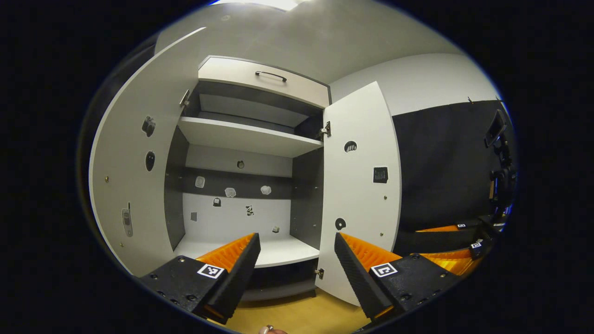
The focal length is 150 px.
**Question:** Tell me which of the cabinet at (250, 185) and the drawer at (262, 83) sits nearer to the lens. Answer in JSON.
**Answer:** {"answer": "drawer"}

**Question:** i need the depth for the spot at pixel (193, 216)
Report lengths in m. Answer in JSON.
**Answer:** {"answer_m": 0.509}

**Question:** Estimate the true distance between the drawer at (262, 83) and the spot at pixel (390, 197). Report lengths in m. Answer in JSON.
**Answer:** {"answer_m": 0.508}

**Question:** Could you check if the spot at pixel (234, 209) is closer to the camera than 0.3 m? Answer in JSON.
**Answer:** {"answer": false}

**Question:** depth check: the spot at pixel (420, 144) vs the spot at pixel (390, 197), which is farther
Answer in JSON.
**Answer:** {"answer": "spot at pixel (420, 144)"}

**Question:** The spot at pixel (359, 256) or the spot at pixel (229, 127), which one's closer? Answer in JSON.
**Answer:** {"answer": "spot at pixel (359, 256)"}

